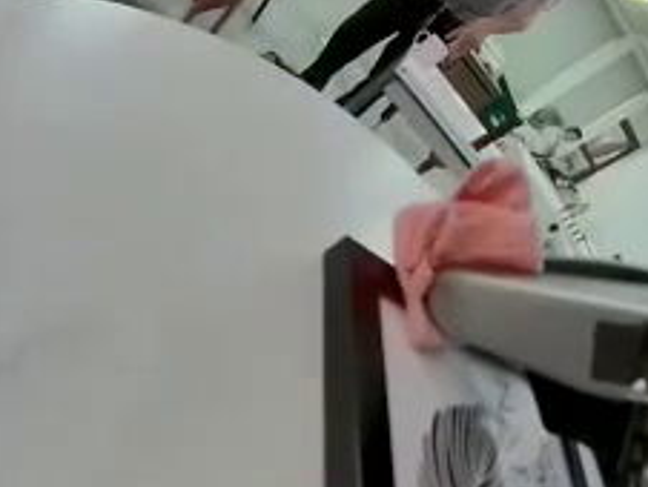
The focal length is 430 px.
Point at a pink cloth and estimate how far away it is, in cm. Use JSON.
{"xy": [480, 227], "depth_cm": 14.9}
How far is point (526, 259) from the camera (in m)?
0.147
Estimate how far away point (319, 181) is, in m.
0.191
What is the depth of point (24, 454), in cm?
6.9
